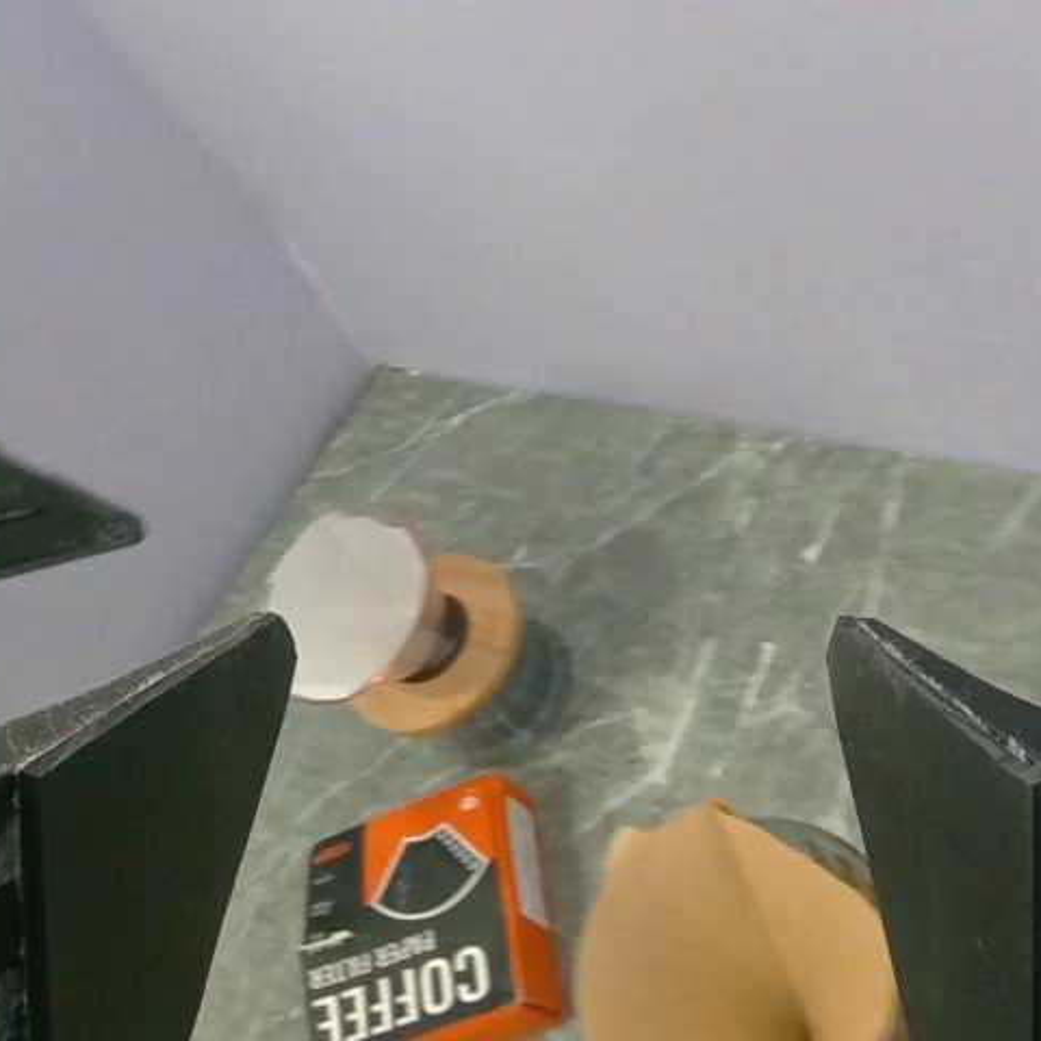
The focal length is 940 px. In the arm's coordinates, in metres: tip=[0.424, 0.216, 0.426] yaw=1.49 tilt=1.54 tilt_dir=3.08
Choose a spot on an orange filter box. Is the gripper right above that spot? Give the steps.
Orange filter box: at (428, 955)
Going straight down, the gripper lands at: (848, 942)
Gap right in the picture ~ -0.259 m
Gap up in the picture ~ 0.051 m
Picture right, in the arm's axes = (cos(yaw), sin(yaw)) = (cos(1.49), sin(1.49)) = (0.081, 0.997)
Picture up, in the arm's axes = (-sin(yaw), cos(yaw)) = (-0.997, 0.081)
Move = gap right * picture right + gap up * picture up = -0.259 * (0.081, 0.997) + 0.051 * (-0.997, 0.081) = (-0.072, -0.254) m
Target = tip + move = (0.424, 0.216) + (-0.072, -0.254) = (0.352, -0.038) m
Length of the move = sqrt((-0.072)**2 + (-0.254)**2) = 0.264 m
Lined up (within 0.02 m)? 0.264 >= 0.02, so no
